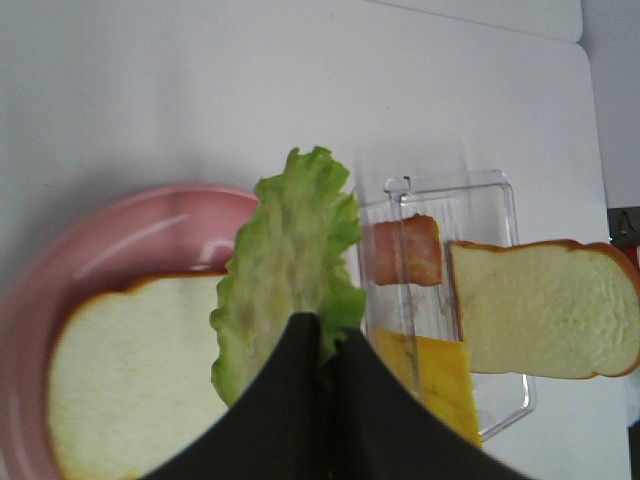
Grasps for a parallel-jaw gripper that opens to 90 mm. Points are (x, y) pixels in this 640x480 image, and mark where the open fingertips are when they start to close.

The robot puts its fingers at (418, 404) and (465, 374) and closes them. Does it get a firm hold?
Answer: No

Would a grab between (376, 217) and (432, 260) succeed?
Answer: Yes

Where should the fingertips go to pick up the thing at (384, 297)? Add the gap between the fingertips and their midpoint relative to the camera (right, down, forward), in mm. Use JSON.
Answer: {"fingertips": [[423, 311], [431, 454]], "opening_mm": 90, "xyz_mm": [70, 105, 317]}

